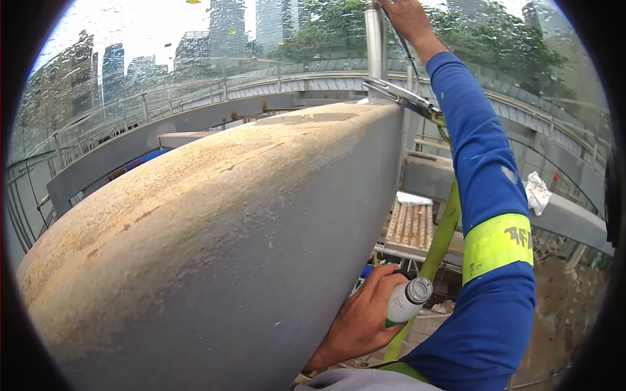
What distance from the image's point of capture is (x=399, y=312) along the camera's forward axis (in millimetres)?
186

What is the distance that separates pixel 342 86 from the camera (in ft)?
8.640

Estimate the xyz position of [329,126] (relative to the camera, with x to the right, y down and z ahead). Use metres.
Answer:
(0.010, -0.043, 0.118)

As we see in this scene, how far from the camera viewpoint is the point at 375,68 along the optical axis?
36.0cm

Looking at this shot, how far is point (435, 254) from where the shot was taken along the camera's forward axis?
406 mm

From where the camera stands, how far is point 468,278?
0.471 feet

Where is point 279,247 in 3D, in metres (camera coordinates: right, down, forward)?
(-0.016, 0.024, 0.090)

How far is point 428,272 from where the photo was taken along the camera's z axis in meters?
0.420

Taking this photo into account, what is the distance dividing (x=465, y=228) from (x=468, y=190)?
0.042 metres

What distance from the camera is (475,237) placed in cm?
14.9

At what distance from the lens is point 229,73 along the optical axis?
1711mm

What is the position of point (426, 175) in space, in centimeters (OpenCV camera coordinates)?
(30.2, -5.4, 47.7)

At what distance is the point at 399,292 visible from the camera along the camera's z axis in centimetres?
19.8
